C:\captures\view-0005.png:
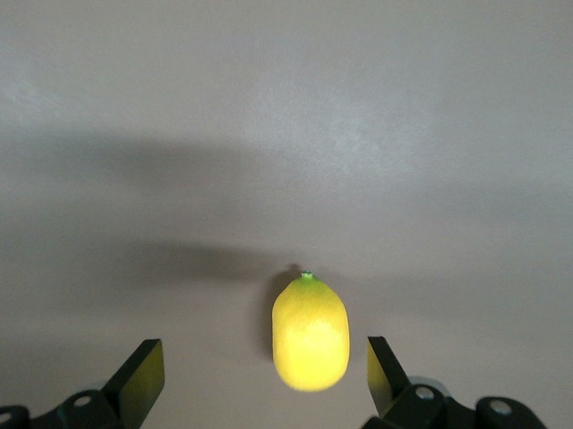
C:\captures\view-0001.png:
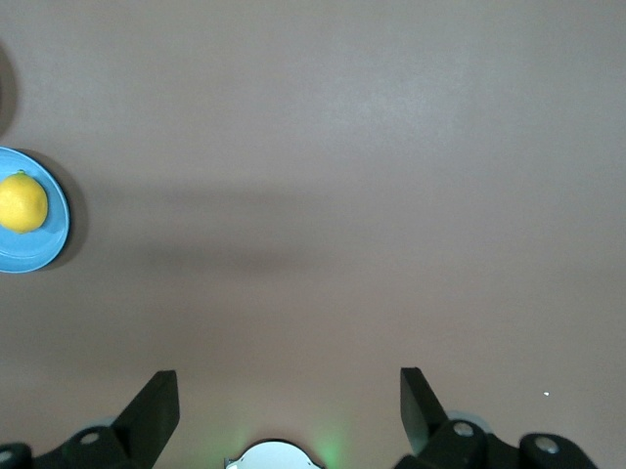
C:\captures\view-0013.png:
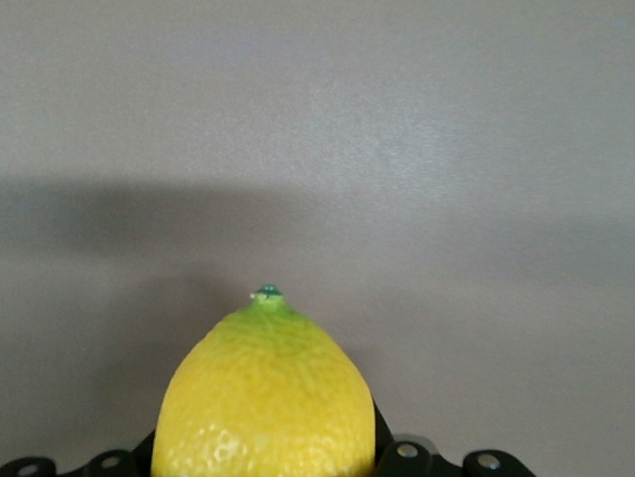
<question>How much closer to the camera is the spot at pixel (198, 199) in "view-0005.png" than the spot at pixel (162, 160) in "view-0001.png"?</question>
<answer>0.305 m</answer>
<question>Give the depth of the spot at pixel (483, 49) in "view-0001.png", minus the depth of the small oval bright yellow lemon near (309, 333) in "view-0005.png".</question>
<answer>0.293 m</answer>
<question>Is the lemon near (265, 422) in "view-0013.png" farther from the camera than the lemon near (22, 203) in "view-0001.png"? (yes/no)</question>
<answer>no</answer>
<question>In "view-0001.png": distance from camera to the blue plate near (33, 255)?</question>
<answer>about 0.605 m</answer>
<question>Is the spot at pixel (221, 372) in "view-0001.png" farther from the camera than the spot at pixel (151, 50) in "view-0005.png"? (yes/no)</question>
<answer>yes</answer>
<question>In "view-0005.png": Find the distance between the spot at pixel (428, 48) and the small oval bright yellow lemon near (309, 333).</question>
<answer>about 0.229 m</answer>
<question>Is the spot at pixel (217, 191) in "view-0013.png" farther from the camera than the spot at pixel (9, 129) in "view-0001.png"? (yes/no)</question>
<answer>no</answer>
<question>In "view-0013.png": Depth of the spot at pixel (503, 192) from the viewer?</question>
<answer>about 0.199 m</answer>
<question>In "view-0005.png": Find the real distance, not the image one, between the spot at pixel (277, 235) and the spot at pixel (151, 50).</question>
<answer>about 0.165 m</answer>
